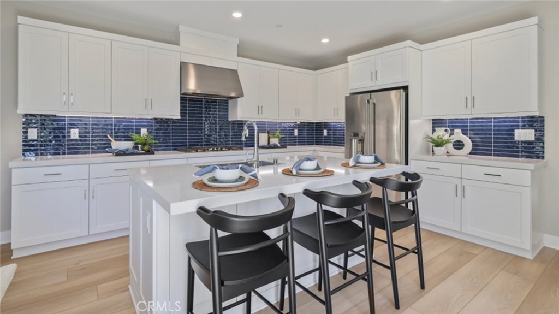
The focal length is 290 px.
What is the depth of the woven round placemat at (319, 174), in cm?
191.8
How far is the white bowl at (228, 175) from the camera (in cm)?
154.8
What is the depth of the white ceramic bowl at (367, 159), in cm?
225.8
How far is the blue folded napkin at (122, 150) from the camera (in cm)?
335.7
